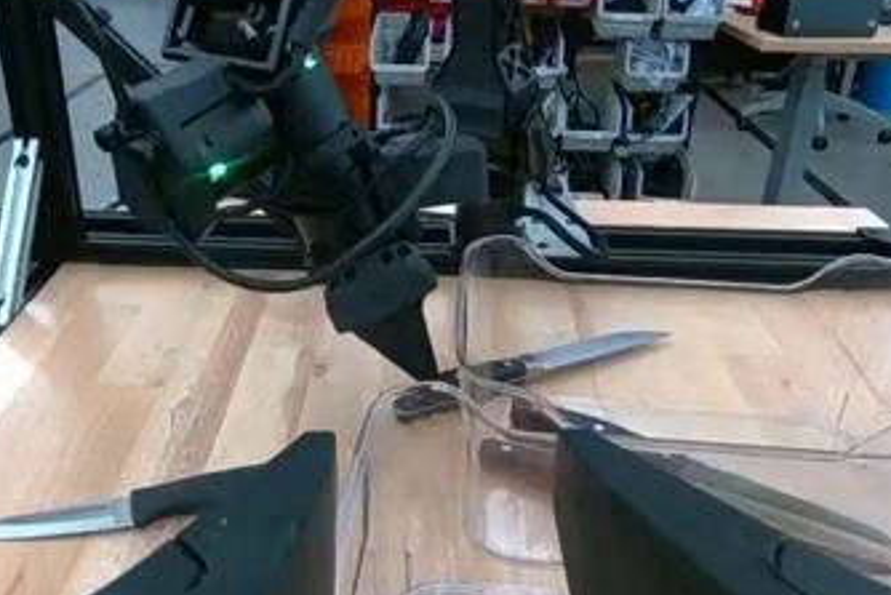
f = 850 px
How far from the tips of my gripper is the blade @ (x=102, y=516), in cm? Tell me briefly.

About 38.6 centimetres straight-line.

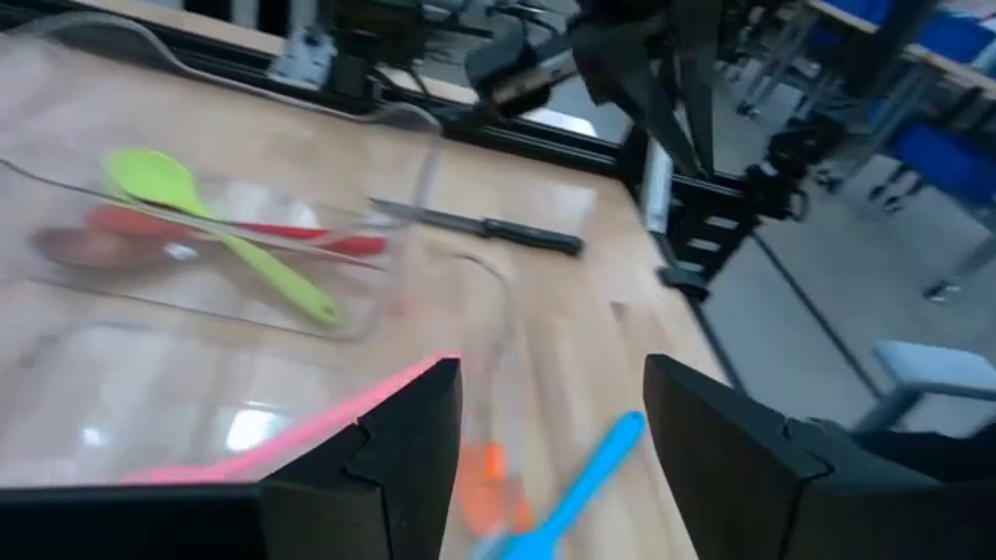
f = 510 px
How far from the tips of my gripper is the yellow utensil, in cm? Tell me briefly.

About 38.0 centimetres straight-line.

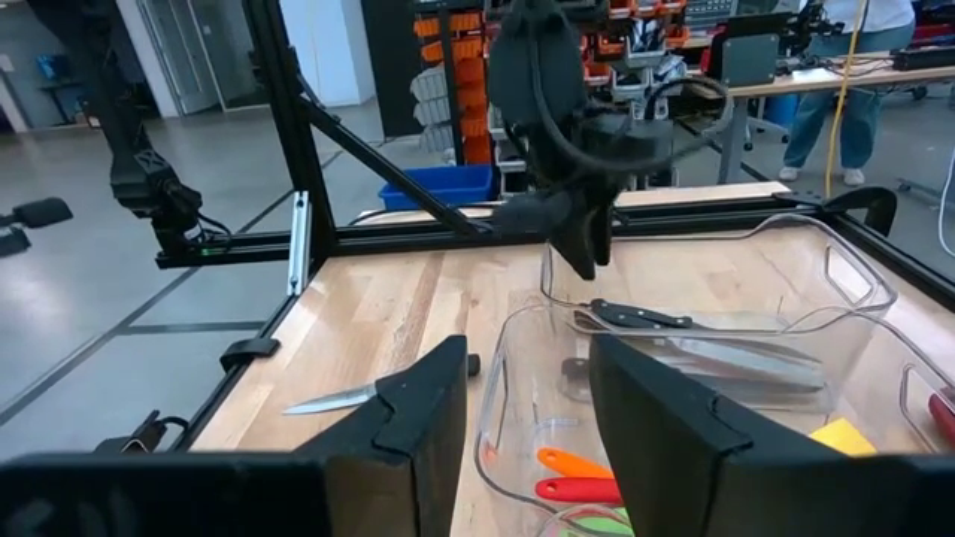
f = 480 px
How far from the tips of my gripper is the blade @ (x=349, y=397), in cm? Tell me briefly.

About 39.4 centimetres straight-line.

